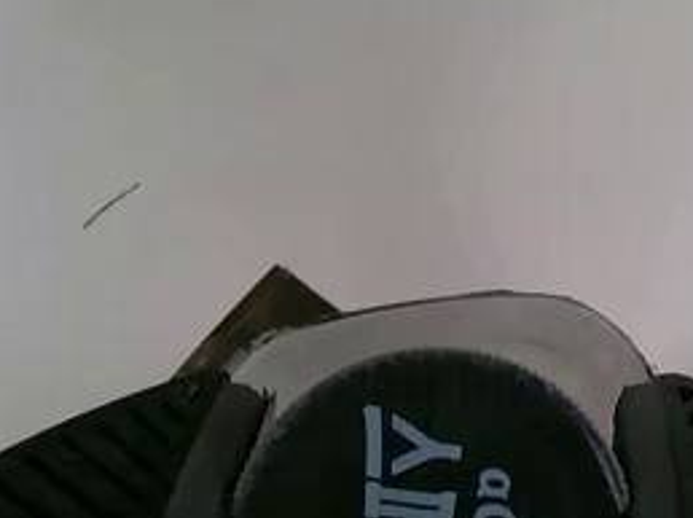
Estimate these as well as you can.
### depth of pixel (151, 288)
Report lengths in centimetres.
36.3 cm

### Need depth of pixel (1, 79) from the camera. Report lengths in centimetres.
39.0 cm

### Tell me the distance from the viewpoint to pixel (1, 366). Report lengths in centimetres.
35.7 cm

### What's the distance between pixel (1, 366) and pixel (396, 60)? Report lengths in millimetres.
170 mm

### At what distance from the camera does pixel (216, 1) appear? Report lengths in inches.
15.7 in

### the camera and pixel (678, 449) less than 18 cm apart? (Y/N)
Y

